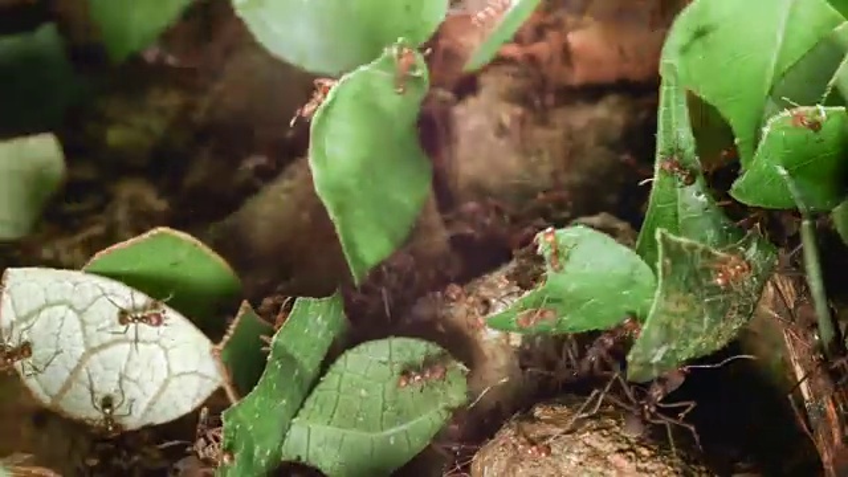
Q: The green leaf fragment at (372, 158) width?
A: 0.4 inches.
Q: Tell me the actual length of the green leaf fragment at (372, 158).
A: 0.8 inches.
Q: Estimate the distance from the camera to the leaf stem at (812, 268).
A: 5.3 inches.
